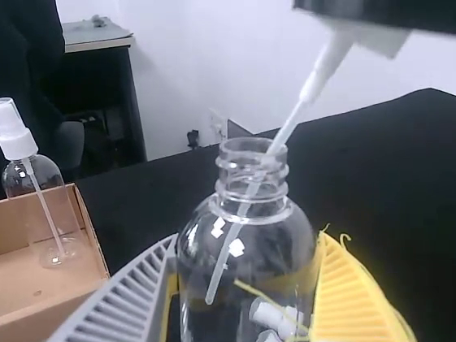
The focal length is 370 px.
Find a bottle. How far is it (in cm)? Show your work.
Position in the image: (236, 336)
Endpoints: (177, 263), (317, 263)
Span in pixels = 317 − 177 = 140 px
Actual span ≈ 4.2 cm
Depth = focal length × actual span / span in pixels = 370 × 4.2 / 140 = 11.1 cm
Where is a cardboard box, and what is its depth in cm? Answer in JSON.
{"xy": [17, 321], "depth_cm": 20.8}
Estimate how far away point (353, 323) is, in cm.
9.0
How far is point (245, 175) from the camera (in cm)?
9.4
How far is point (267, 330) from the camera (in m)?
0.108
